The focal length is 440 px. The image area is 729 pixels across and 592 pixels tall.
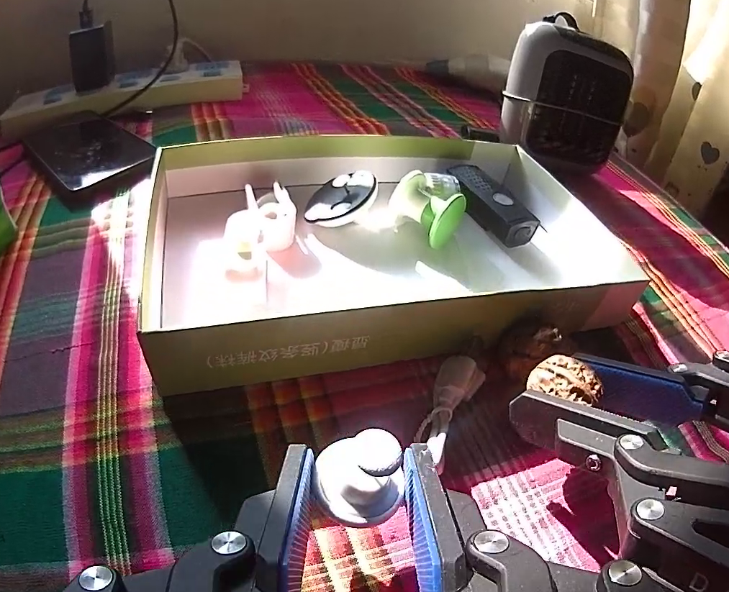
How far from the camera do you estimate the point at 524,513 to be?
140 millimetres

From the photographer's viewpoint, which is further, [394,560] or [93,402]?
[93,402]

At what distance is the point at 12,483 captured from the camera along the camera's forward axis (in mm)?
114

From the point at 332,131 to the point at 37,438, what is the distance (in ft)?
0.989

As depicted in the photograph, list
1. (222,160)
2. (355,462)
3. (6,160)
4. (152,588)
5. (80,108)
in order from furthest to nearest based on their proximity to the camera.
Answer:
1. (80,108)
2. (6,160)
3. (222,160)
4. (355,462)
5. (152,588)

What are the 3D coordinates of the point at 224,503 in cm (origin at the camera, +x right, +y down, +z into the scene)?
(-4.6, 6.7, 12.9)

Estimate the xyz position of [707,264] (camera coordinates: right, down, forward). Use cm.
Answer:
(31.4, -3.9, 31.8)

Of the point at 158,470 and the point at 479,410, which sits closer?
the point at 158,470

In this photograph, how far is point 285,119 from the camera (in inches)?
13.73

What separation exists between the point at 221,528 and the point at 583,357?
5.60 inches

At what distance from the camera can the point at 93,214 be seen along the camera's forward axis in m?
0.231

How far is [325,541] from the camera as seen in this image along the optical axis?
4.93 inches

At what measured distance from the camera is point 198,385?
5.98 inches

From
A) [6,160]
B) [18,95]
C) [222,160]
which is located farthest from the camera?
[18,95]

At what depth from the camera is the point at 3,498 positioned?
109 millimetres

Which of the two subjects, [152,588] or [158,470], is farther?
[158,470]

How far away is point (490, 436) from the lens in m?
0.163

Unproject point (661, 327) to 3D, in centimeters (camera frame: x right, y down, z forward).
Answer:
(18.7, 1.5, 23.5)

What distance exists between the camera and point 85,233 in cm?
21.8

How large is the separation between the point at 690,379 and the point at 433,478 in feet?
0.350

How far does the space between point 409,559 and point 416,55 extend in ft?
2.030

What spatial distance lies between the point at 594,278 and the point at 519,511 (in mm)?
158

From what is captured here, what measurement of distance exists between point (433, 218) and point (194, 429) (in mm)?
158
